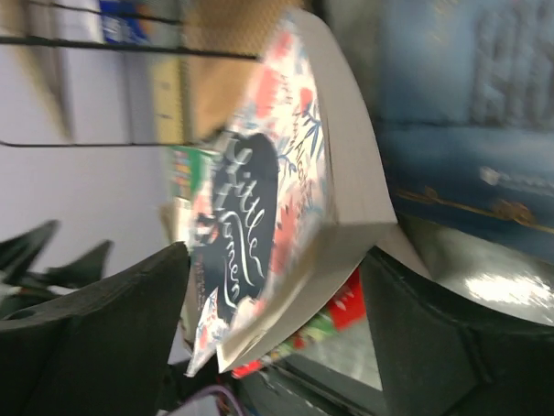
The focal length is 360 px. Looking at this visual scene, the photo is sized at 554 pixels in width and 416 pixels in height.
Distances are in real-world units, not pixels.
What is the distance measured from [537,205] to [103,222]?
850 mm

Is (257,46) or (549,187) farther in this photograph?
(257,46)

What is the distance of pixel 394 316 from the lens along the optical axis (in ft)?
0.332

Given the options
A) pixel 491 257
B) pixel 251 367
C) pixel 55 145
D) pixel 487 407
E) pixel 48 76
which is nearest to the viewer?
pixel 487 407

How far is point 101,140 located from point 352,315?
32.20 inches

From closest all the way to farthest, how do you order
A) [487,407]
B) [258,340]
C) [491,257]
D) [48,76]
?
[487,407], [491,257], [258,340], [48,76]

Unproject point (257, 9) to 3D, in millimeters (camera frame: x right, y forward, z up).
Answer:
(-15, 273, 151)

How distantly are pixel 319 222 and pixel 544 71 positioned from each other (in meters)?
0.080

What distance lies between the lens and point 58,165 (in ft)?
2.614

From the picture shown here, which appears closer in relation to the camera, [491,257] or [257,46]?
[491,257]

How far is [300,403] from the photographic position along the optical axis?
0.325m

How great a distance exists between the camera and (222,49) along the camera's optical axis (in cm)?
35.4

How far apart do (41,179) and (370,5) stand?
0.814 m

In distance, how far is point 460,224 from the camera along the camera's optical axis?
0.134m

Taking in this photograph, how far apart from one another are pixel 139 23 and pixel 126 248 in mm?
490

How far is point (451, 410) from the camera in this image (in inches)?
2.72

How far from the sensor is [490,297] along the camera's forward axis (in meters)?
0.146

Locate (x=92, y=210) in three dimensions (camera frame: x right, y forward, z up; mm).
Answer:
(-411, 810, -5)

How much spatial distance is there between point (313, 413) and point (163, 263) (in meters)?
0.251

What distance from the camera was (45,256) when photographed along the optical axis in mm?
759

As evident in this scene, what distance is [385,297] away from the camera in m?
0.110

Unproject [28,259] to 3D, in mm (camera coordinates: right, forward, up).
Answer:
(-294, 429, -61)

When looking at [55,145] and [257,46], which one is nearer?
[257,46]
